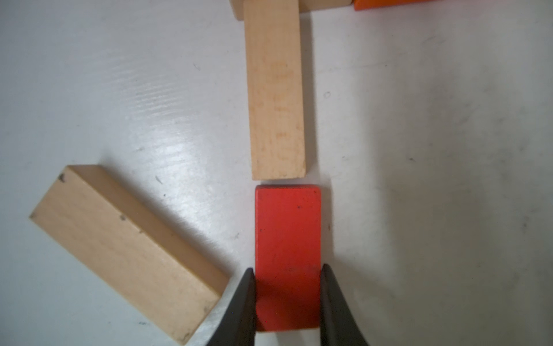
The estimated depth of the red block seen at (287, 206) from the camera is 85 millimetres.
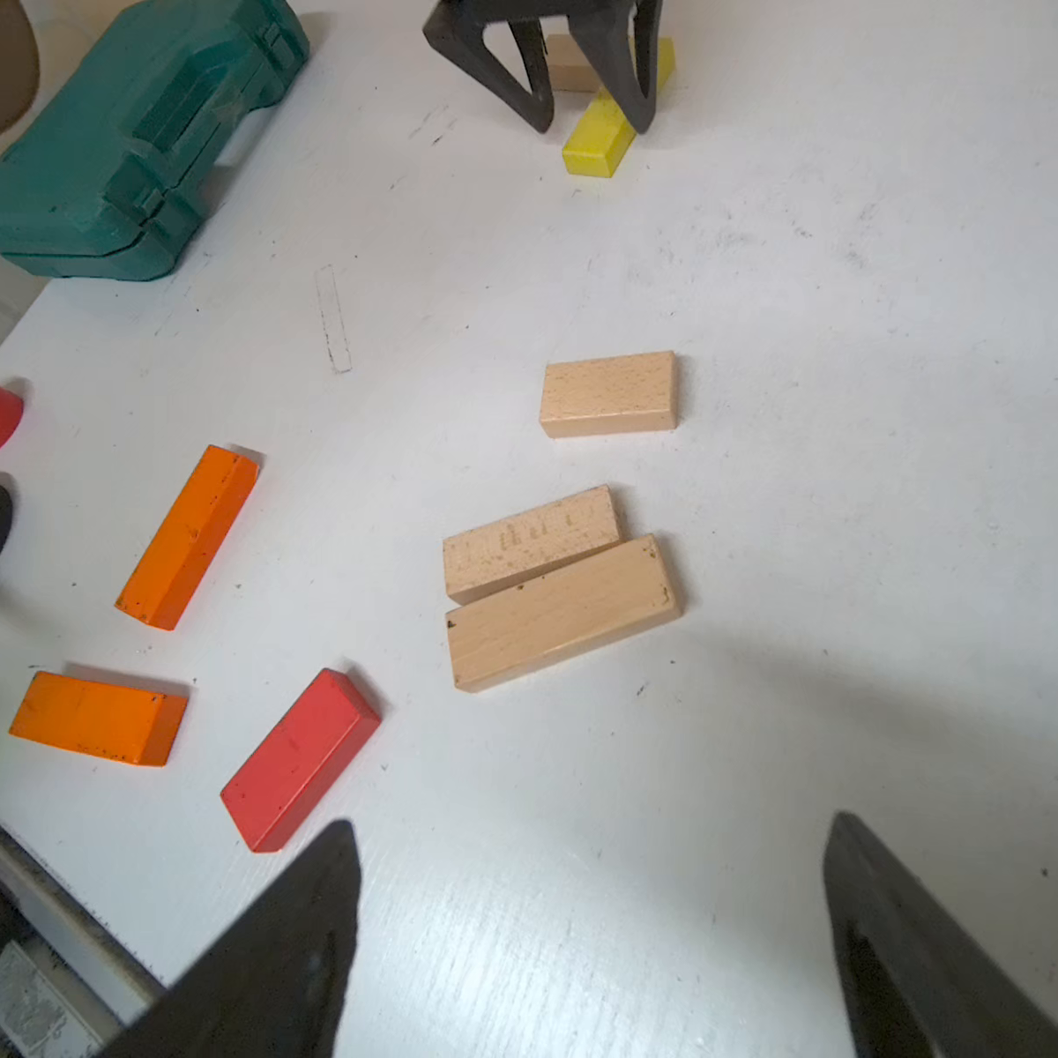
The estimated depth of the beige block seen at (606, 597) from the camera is 226 millimetres.
